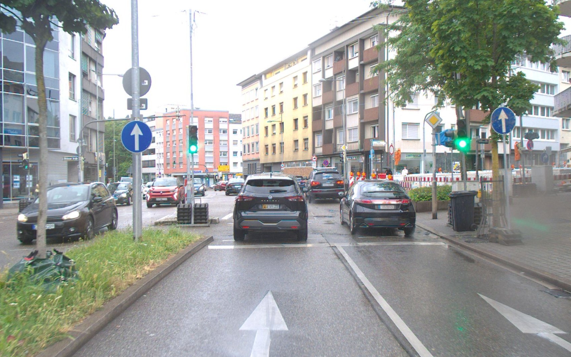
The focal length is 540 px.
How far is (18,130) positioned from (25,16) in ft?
96.1

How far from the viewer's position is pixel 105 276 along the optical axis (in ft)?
22.0

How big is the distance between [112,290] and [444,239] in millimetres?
9453

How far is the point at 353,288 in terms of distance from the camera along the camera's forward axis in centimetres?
766

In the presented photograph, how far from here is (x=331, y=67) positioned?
63.7m

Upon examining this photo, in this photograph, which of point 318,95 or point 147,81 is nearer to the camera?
point 147,81

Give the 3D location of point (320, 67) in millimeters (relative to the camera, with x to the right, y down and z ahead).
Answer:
(4337, -12889, 65840)

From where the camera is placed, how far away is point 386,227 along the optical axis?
14428 millimetres

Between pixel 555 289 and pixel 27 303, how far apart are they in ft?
23.0

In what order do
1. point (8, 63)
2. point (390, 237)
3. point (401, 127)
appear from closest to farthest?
point (390, 237) < point (8, 63) < point (401, 127)

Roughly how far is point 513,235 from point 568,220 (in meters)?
4.85

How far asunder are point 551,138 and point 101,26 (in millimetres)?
69547

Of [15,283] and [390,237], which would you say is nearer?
[15,283]

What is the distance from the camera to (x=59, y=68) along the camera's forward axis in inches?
1496

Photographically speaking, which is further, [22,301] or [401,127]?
[401,127]

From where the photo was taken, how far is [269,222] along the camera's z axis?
40.5ft

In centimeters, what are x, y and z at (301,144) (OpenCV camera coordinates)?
(215, -425, 7156)

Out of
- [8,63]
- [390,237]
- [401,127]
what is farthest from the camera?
[401,127]

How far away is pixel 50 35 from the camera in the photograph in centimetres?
646

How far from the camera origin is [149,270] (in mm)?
7930

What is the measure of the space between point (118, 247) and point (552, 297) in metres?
6.80

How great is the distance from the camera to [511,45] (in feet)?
40.5

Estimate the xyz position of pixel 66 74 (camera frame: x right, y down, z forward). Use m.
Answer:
(-16.04, -7.26, 39.37)
